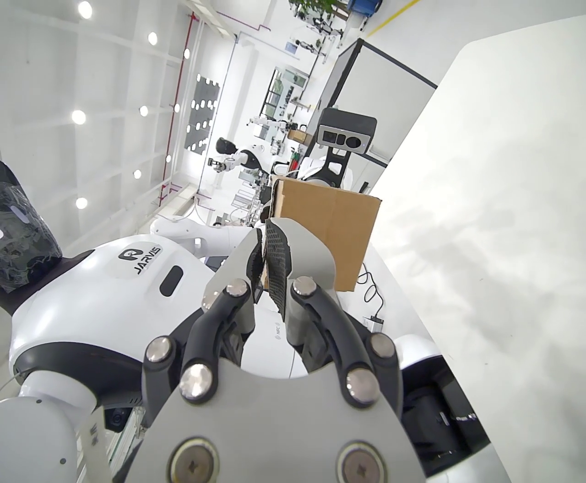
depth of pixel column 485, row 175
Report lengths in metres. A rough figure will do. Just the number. 0.40
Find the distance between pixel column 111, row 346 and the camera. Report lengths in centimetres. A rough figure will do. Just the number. 27
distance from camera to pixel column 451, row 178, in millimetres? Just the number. 473
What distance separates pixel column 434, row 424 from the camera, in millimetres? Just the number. 672
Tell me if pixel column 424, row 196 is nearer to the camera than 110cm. yes
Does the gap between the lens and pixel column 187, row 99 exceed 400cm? yes
